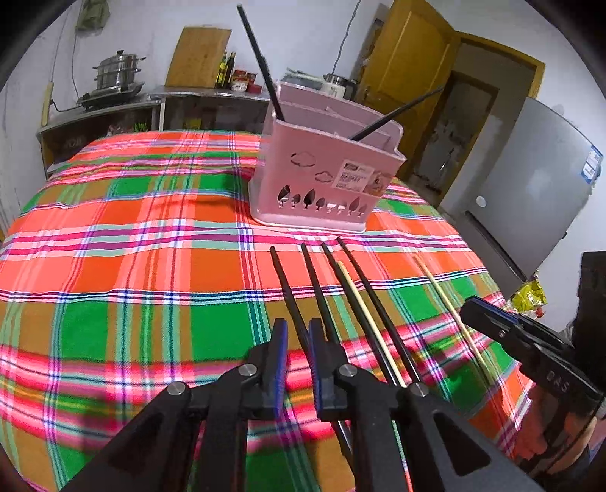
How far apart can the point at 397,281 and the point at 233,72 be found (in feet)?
5.150

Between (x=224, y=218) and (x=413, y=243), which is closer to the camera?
(x=224, y=218)

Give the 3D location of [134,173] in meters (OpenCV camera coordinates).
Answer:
(-0.223, -0.123, 0.235)

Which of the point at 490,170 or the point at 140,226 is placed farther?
the point at 490,170

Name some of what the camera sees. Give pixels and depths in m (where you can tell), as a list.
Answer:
- pink utensil basket (326,174): 0.216 m
- grey fridge (530,189)
- plaid cloth (133,265): 0.154 m

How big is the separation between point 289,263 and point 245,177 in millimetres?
156

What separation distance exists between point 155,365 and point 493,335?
0.229 metres

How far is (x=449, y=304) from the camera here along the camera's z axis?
0.231m

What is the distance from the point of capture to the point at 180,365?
12.3 centimetres

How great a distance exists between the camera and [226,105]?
1.158 meters

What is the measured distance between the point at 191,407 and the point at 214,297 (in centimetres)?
11.0

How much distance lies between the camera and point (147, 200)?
0.209 meters

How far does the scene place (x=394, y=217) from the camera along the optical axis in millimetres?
346

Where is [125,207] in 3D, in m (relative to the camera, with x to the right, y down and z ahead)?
(-0.187, -0.061, 0.192)

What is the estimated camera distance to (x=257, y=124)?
1.335 metres

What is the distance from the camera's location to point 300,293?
191mm

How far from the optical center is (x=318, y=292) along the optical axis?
7.63 inches

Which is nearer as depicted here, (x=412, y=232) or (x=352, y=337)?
(x=352, y=337)
